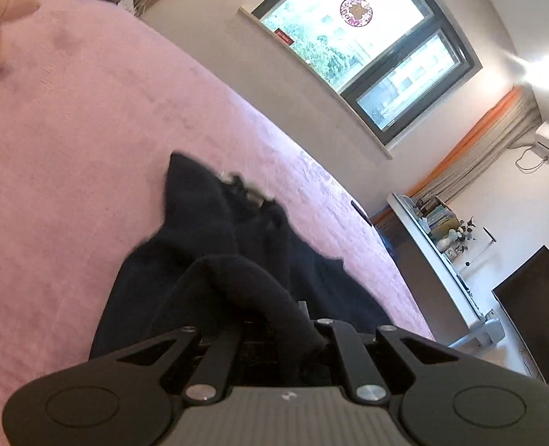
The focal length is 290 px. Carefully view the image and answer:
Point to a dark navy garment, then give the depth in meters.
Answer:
(219,226), 0.336 meters

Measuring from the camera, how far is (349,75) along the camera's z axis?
1937mm

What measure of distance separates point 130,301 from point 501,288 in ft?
7.130

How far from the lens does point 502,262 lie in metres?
1.665

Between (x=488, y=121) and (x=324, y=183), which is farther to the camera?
(x=488, y=121)

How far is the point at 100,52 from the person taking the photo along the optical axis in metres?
0.509

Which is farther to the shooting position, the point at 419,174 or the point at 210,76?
the point at 419,174

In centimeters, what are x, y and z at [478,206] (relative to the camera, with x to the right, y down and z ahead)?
(175.2, -16.1, 205.9)

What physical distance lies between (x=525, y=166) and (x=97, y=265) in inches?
113.14

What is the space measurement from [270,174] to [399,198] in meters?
1.853

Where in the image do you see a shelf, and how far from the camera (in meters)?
(445, 227), 2.144 meters

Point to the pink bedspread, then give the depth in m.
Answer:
(75, 137), 0.301 m

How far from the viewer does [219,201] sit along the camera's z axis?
371mm

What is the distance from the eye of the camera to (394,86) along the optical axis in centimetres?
197.7

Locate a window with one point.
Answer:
(367, 51)

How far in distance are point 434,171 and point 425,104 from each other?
1.978ft

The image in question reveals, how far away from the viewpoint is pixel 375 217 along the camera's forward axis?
95.59 inches

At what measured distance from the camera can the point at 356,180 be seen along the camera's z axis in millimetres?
2304

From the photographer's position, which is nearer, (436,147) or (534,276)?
(534,276)

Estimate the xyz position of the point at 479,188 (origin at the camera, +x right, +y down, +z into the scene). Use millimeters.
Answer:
(1827, -332, 2114)

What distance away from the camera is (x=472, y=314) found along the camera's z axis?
4.192 feet
